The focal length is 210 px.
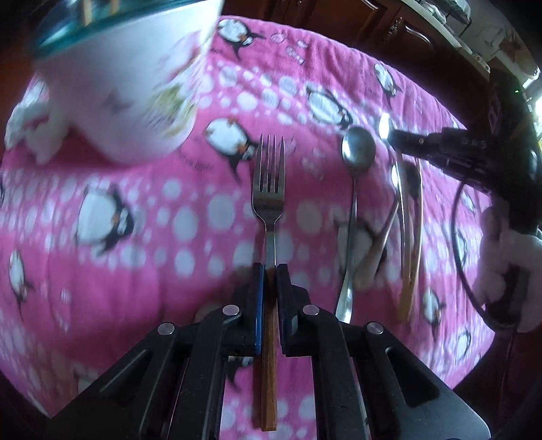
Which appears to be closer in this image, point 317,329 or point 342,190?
point 317,329

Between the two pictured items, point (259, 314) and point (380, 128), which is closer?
point (259, 314)

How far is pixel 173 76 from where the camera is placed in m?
0.08

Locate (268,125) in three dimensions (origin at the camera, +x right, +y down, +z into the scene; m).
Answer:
(0.000, -0.082, 0.165)

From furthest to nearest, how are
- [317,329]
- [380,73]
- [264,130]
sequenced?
[380,73] > [264,130] > [317,329]

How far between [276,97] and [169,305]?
194mm

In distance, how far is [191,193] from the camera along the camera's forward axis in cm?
13.1

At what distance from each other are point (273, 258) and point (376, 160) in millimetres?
148

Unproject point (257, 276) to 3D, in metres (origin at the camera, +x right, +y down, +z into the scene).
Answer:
(-0.005, 0.028, 0.103)

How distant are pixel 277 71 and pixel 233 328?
0.22 m

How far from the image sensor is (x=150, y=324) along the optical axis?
0.322 ft

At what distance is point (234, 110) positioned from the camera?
0.532ft

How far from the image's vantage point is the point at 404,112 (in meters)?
0.21

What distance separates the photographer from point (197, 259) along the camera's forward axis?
0.12 meters

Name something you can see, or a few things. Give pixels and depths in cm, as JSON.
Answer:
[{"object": "pink penguin-print cloth", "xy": [136, 210], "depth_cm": 11.7}, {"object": "fork", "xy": [268, 190], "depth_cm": 14.2}]

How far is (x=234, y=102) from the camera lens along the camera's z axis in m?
0.17

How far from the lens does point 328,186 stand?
16.0cm

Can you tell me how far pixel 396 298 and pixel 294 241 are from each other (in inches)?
4.07
